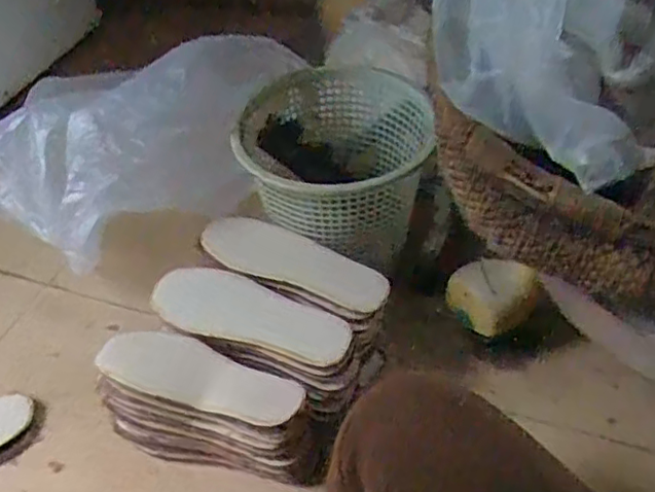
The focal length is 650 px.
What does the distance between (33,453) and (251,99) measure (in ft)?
1.634

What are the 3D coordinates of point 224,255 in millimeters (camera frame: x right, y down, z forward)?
(-128, 12, 801)

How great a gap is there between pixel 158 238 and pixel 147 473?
33.1 centimetres

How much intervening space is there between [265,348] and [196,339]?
0.265ft

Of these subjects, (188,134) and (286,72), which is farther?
(286,72)

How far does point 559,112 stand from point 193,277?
1.546ft

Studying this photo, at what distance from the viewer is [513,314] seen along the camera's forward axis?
811 mm

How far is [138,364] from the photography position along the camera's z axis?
0.700 metres

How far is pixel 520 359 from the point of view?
2.727 feet

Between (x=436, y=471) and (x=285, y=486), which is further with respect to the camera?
(x=285, y=486)

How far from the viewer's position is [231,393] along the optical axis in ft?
2.187

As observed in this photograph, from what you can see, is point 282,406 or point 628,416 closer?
point 282,406

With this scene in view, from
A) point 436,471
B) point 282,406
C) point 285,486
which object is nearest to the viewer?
point 436,471

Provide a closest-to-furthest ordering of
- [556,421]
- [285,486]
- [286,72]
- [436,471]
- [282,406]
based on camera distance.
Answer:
[436,471]
[282,406]
[285,486]
[556,421]
[286,72]

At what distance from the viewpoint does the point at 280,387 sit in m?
0.675

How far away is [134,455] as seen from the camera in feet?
2.491

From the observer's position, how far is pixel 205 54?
71.8 centimetres

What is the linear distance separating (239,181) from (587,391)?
0.509 metres

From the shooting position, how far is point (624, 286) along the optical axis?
1.850ft

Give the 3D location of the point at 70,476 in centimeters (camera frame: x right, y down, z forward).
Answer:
(-30.1, 26.9, 75.1)

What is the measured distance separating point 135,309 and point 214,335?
0.229m

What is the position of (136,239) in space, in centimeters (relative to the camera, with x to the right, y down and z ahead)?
(-28.2, -1.0, 94.9)

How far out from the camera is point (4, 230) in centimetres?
102.7
